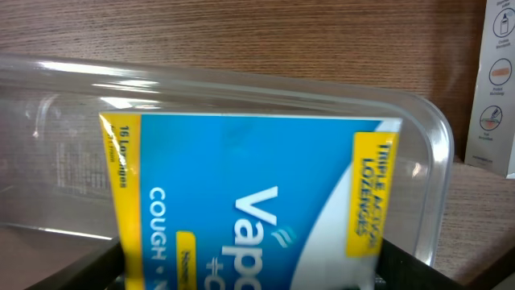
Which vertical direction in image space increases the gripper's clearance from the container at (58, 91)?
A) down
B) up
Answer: A
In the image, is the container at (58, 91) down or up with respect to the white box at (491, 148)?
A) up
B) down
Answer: A
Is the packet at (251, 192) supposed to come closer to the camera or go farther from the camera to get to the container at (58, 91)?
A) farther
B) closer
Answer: A
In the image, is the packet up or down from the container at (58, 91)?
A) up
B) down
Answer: B
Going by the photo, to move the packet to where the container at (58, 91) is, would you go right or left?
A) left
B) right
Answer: A
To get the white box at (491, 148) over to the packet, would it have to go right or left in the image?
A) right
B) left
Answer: B
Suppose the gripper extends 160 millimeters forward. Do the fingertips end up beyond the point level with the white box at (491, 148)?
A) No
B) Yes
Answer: B
